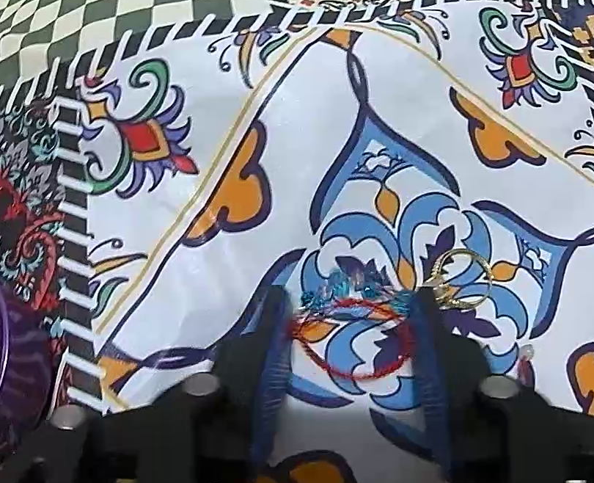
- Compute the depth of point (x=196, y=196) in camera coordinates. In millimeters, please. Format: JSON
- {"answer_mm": 133}
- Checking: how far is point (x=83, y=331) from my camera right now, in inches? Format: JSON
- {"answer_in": 4.7}
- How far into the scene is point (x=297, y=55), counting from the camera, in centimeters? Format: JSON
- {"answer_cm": 13.5}
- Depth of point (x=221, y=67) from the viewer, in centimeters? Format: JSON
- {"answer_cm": 13.3}
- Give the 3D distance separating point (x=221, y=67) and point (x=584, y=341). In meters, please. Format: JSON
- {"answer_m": 0.145}
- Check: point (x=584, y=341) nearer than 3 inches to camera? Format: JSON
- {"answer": false}
